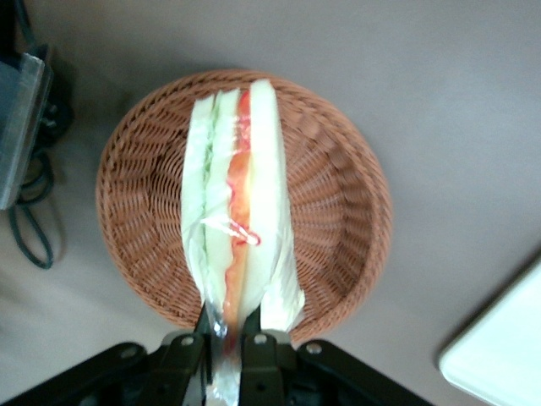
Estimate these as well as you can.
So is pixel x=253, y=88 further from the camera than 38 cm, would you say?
no
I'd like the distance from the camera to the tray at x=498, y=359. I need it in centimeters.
40.0 cm
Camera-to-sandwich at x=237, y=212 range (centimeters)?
15.1 cm
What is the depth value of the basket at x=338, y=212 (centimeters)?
34.6 cm
